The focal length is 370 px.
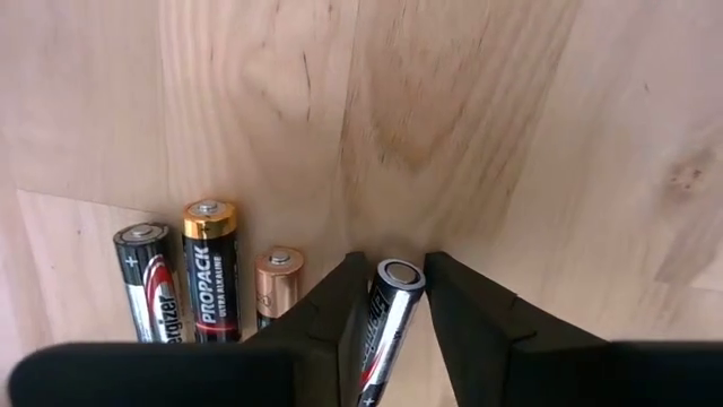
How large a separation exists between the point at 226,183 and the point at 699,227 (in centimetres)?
11.8

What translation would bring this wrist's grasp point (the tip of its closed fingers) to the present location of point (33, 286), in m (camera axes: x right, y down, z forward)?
(-0.113, 0.005, 0.003)

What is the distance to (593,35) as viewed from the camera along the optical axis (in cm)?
7.4

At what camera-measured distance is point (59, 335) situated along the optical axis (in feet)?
0.39

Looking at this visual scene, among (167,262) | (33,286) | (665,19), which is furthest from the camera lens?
(33,286)

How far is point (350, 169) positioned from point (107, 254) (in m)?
0.08

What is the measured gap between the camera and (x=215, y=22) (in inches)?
3.07

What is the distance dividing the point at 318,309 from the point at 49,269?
94 mm

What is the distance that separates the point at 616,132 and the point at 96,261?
5.54 inches

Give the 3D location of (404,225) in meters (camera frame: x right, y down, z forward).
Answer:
(0.010, 0.005, 0.094)

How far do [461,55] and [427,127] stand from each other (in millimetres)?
16

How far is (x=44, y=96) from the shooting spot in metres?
0.09

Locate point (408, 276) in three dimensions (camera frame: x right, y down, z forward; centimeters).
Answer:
(1.1, 1.8, 9.3)

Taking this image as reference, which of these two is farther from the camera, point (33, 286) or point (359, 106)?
point (33, 286)

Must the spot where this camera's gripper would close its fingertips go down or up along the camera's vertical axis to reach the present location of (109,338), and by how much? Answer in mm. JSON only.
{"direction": "down", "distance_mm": 23}

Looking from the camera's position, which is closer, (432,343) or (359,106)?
(359,106)

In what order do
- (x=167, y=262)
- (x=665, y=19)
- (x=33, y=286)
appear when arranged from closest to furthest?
(x=665, y=19)
(x=167, y=262)
(x=33, y=286)

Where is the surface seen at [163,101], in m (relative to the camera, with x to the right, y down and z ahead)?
(-0.048, -0.025, 0.086)

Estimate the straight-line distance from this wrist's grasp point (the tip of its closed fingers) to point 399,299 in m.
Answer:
0.02

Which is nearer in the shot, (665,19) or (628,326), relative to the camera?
(665,19)

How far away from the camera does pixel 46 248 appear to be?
0.11m

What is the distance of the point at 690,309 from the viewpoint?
98 mm

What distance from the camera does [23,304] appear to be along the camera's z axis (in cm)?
11.6

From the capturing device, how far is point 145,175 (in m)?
0.09

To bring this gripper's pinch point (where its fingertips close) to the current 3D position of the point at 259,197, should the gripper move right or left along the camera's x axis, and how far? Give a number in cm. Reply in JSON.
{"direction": "left", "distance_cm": 3.7}

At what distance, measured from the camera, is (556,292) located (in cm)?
9.9

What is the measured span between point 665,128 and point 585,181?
0.063 feet
